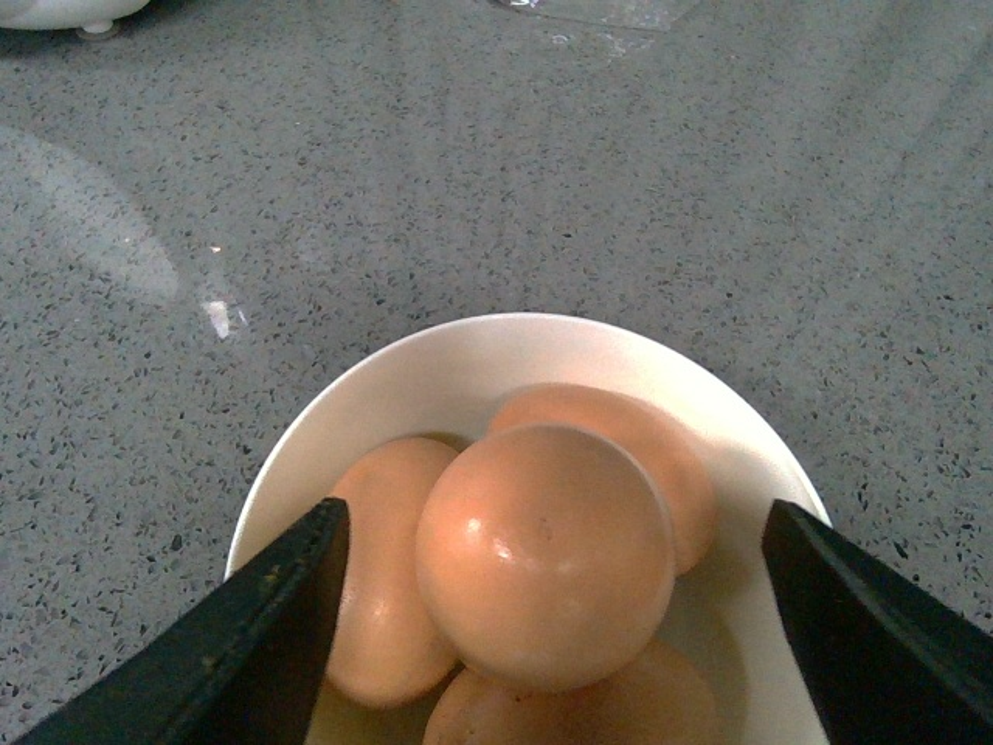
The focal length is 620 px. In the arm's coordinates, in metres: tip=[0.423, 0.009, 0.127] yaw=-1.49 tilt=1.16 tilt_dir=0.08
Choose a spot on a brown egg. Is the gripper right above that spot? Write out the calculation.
Brown egg: at (546, 559)
Spot straight below the gripper: (546, 519)
Gap right in the picture ≈ -0.001 m
Gap up in the picture ≈ -0.011 m
Picture right, in the arm's axes = (cos(yaw), sin(yaw)) = (cos(-1.49), sin(-1.49)) = (0.081, -0.997)
Picture up, in the arm's axes = (-sin(yaw), cos(yaw)) = (0.997, 0.081)
Move = gap right · picture right + gap up · picture up = -0.001 · (0.081, -0.997) + (-0.011) · (0.997, 0.081) = (-0.011, 0.000) m
New position = tip + move = (0.423, 0.009) + (-0.011, 0.000) = (0.412, 0.009) m
Length of the move = √((-0.011)² + 0.000²) = 0.011 m
Lined up (within 0.02 m)? 0.011 < 0.02, so yes
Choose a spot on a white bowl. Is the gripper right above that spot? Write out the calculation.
White bowl: at (442, 379)
Spot straight below the gripper: (546, 519)
Gap right in the picture ≈ -0.021 m
Gap up in the picture ≈ 0.045 m
Picture right, in the arm's axes = (cos(yaw), sin(yaw)) = (cos(-1.49), sin(-1.49)) = (0.081, -0.997)
Picture up, in the arm's axes = (-sin(yaw), cos(yaw)) = (0.997, 0.081)
Move = gap right · picture right + gap up · picture up = -0.021 · (0.081, -0.997) + 0.045 · (0.997, 0.081) = (0.043, 0.025) m
New position = tip + move = (0.423, 0.009) + (0.043, 0.025) = (0.466, 0.034) m
Length of the move = √(0.043² + 0.025²) = 0.050 m
Lined up (within 0.02 m)? 0.050 ≥ 0.02, so no
